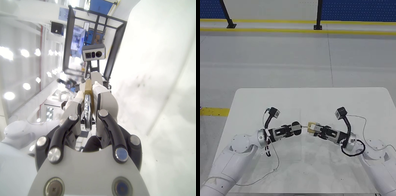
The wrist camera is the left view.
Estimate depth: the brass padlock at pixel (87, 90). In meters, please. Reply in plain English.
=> Depth: 0.12 m.
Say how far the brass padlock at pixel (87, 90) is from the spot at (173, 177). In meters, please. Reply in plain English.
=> I get 0.22 m.
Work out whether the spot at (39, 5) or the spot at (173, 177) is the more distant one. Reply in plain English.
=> I think the spot at (39, 5).
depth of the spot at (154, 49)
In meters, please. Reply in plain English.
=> Approximately 0.25 m.
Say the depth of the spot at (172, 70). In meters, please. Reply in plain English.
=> Depth: 0.20 m.
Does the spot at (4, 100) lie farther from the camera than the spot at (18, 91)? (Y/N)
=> N
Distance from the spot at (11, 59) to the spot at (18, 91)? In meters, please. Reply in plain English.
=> Close to 1.41 m.
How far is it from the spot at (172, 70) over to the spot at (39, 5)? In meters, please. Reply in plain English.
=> Straight line: 5.07 m.
